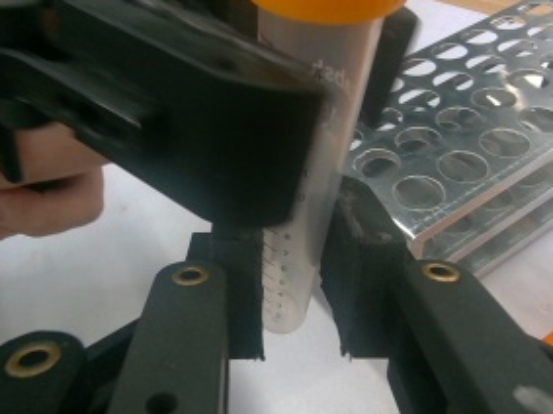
[INFO] distant one of the surface at 149,270, the surface at 530,399: the surface at 149,270
[INFO] depth of the surface at 380,254: 2.9 inches
[INFO] far object the surface at 460,84 vs the surface at 479,305: the surface at 460,84
[INFO] deeper object, the surface at 329,387 vs the surface at 94,403: the surface at 329,387
[INFO] the surface at 329,387 to the surface at 94,403 straight line: 5.9 inches
